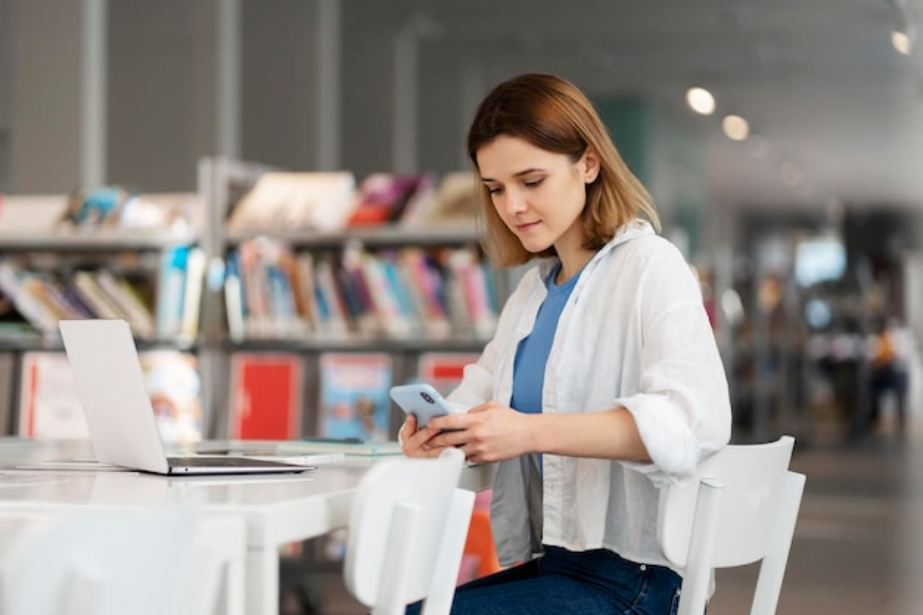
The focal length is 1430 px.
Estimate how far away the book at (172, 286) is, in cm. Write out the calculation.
Edge pixels: (175, 247), (166, 339)
True span ≈ 35.7 cm
Apparent span = √((175 - 166)² + (339 - 247)²) = 92 px
Distance from the camera = focal length · true span / apparent span = 1430 · 35.7 / 92 = 554.9 cm
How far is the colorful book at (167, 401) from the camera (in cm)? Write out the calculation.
Edge pixels: (167, 349), (179, 443)
True span ≈ 35.8 cm
Apparent span = √((179 - 167)² + (443 - 349)²) = 95 px
Distance from the camera = focal length · true span / apparent span = 1430 · 35.8 / 95 = 538.9 cm
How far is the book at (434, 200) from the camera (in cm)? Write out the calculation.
Edge pixels: (401, 216), (480, 209)
True span ≈ 29.2 cm
Apparent span = √((480 - 401)² + (216 - 209)²) = 79 px
Distance from the camera = focal length · true span / apparent span = 1430 · 29.2 / 79 = 528.6 cm
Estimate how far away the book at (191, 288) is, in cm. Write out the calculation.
Edge pixels: (198, 247), (188, 341)
True span ≈ 36.8 cm
Apparent span = √((198 - 188)² + (341 - 247)²) = 95 px
Distance from the camera = focal length · true span / apparent span = 1430 · 36.8 / 95 = 553.9 cm
